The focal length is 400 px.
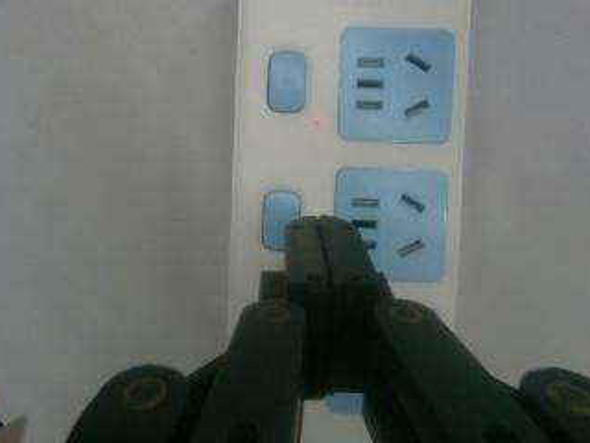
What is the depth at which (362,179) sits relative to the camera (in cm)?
12.2

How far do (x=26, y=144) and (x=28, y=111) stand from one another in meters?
0.013

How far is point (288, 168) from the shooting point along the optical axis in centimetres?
12.2

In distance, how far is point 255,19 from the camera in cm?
12.1

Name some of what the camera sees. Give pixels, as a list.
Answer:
- blue switch [279, 220]

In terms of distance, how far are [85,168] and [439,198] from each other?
4.98 inches

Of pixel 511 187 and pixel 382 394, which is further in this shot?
pixel 511 187

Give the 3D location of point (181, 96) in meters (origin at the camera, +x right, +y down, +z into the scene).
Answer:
(-0.043, -0.047, 0.149)

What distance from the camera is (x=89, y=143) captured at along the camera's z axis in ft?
0.488

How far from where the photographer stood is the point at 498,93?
15.2 cm

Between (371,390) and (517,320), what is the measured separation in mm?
109

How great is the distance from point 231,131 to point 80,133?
0.057 metres

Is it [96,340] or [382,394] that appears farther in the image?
[96,340]

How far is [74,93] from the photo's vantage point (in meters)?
0.148

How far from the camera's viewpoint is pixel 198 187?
151 millimetres

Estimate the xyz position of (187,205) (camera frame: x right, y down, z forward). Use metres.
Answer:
(-0.041, -0.006, 0.151)

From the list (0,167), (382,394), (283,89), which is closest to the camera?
(382,394)

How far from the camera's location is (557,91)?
153 millimetres
